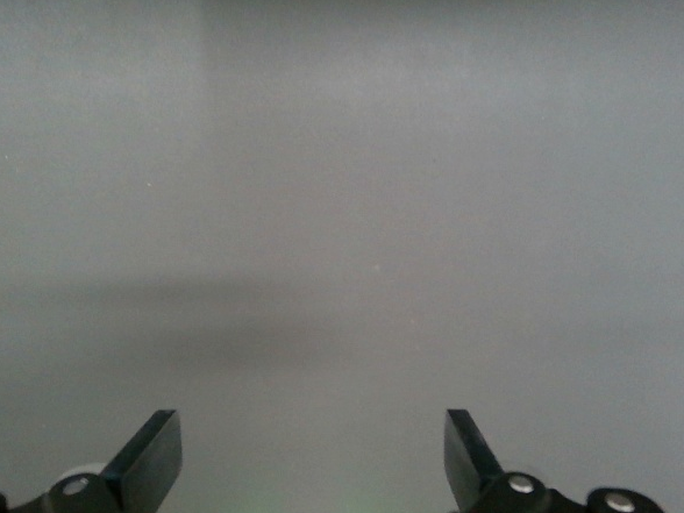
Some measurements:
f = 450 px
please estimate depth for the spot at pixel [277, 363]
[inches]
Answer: Roughly 23.2 inches.
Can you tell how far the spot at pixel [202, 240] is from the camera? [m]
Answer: Roughly 0.547 metres.
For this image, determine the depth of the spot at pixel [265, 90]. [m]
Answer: Roughly 0.512 metres.
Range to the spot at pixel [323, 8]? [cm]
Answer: Roughly 49.7 centimetres.
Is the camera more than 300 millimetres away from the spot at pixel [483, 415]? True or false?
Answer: True.
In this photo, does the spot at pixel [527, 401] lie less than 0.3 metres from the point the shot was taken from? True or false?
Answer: False.
